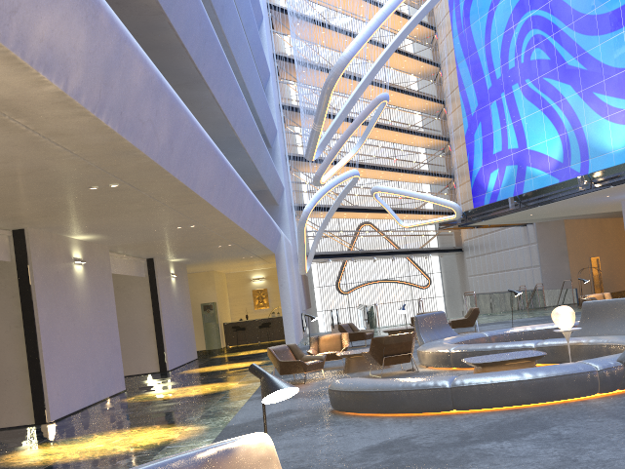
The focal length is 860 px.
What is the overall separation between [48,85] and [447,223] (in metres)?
34.6

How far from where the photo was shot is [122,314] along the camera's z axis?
26.1 meters

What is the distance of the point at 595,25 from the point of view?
101ft

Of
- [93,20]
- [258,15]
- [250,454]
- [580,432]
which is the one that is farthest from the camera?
[258,15]

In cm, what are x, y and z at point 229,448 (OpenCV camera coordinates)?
(-36, 93, 372)

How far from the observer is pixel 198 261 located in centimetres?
3094

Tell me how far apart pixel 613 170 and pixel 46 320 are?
63.5 feet

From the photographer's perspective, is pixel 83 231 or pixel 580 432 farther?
pixel 83 231

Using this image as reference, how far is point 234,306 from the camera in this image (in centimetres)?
4280

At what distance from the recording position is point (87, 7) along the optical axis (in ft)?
22.9

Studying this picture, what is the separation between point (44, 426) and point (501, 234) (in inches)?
1563

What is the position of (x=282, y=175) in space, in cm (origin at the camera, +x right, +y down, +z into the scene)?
(-133, -259, 3886)

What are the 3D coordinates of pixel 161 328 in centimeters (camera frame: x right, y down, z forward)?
(-452, 281, 2594)

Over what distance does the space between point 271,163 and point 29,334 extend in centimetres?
1696

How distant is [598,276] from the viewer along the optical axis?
156 feet

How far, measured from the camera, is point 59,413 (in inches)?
615

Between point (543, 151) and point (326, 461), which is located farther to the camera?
point (543, 151)

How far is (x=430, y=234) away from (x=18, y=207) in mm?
44904

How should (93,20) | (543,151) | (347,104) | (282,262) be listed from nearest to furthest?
(93,20), (347,104), (282,262), (543,151)

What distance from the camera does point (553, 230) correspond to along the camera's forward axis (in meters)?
45.4

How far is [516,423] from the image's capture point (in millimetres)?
8990

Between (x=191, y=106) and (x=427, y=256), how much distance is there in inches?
1563

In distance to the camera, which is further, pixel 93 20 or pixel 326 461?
pixel 326 461
